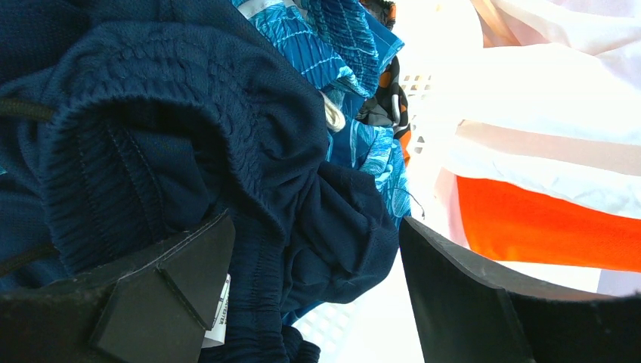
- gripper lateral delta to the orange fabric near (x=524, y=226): Right: 8.4 in.
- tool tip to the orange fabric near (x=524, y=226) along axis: 4.1 in.
